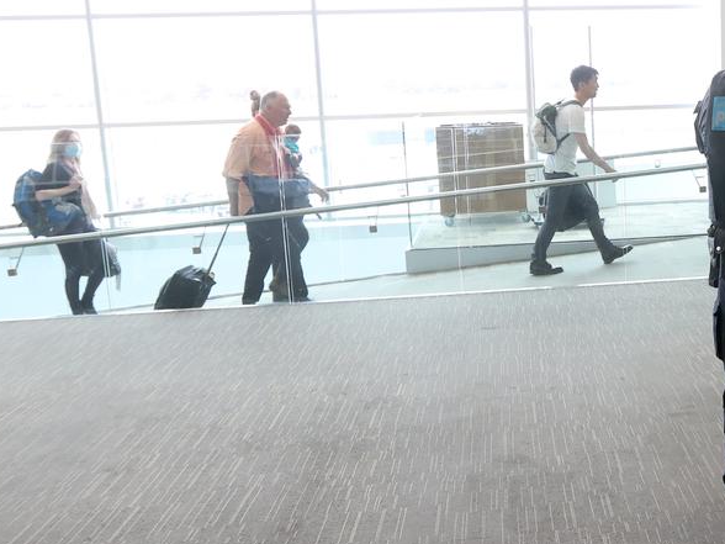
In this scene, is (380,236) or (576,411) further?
(380,236)

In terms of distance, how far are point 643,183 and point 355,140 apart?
2.79 metres

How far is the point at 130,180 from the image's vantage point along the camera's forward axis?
31.5 ft

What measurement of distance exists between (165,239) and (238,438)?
107 inches

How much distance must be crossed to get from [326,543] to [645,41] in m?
8.94

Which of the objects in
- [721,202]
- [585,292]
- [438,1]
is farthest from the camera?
[438,1]

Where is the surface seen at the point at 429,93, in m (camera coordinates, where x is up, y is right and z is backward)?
(2.24, 0.84, -9.84)

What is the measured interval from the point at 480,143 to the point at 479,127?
118mm

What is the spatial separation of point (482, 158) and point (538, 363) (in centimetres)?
244

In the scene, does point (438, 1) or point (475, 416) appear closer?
point (475, 416)

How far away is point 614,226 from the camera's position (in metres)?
5.39

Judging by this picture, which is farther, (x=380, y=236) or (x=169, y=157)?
(x=169, y=157)

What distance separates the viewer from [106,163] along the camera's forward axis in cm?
986

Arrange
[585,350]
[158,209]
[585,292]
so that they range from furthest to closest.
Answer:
[158,209]
[585,292]
[585,350]

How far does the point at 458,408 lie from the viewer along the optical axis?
3.24 m

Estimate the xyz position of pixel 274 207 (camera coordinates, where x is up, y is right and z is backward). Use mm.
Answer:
(431, -584, -5335)

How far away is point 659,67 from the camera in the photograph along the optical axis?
32.0ft

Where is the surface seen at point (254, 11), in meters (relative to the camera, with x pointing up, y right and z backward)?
(3.10, -1.28, -9.42)

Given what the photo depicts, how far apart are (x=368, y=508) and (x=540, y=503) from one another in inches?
20.7

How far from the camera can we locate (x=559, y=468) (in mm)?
2659

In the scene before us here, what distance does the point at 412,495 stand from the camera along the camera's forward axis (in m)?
2.57

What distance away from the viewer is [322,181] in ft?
20.0

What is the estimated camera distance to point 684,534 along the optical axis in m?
2.21
